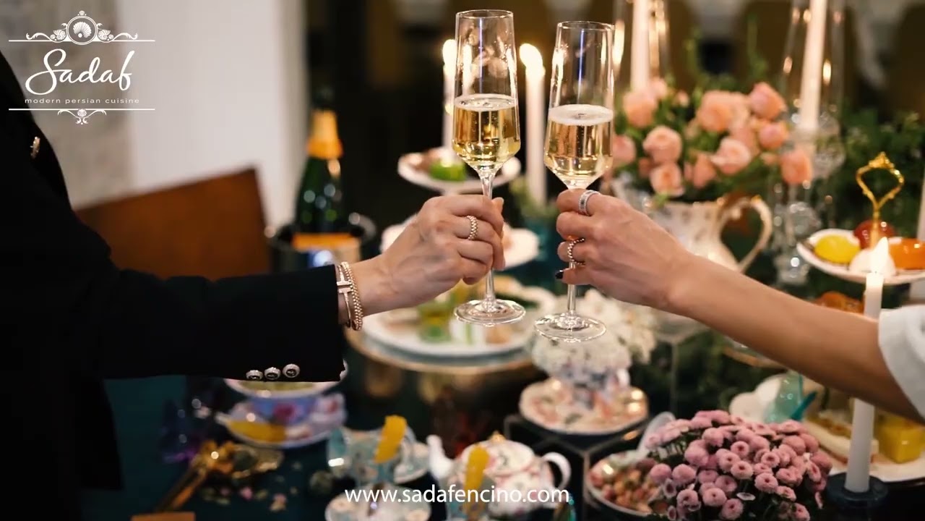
Can you tell how far the champagne flute at (577, 138) is from the camera?
(A) 1.3m
(B) 0.8m
(A)
Quick one: the champagne bottle or the white plate at (457, 348), which is farther out from the camera?
(A) the white plate
(B) the champagne bottle
(B)
Quick one: depth of pixel (406, 255)?
(A) 1.4m
(B) 1.0m
(A)
Quick one: the pink rose bouquet at (704, 142) nearer the lens than the lit candle at (863, 408)?
(A) Yes
(B) No
(B)
In this image, which is closer: pixel (332, 410) or pixel (590, 126)?
(A) pixel (590, 126)
(B) pixel (332, 410)
(A)
Pixel (793, 397) is how far from the camera?
(A) 0.8m
(B) 1.5m
(B)
Judging from the image, how far is the champagne bottle at (321, 184) from the white plate at (457, 348)?
(A) 0.9m
(B) 0.4m
(C) 0.1m
(D) 0.2m
(B)
